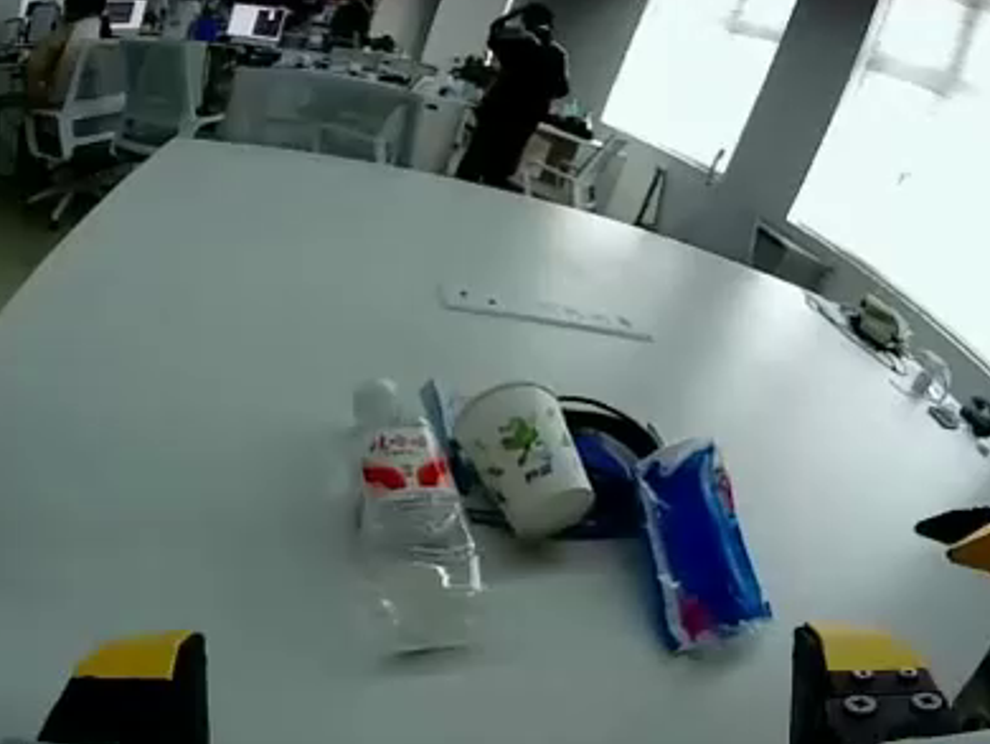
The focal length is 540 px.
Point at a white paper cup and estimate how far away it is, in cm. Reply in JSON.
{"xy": [516, 438], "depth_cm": 31.4}
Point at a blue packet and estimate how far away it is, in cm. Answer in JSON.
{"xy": [714, 603], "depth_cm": 30.7}
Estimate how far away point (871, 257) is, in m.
2.200
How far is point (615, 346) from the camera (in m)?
0.627
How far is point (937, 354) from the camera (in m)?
1.845
